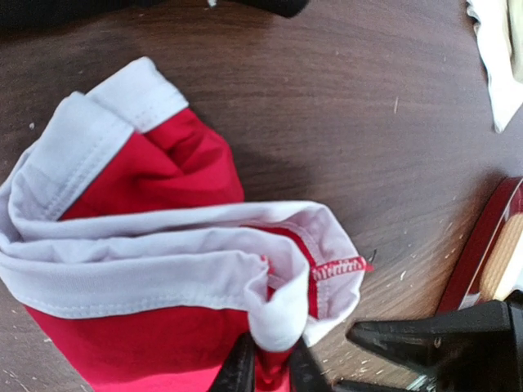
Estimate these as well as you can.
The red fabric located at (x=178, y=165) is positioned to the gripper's left.
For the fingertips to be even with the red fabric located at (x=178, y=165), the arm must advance 1.0 centimeters.
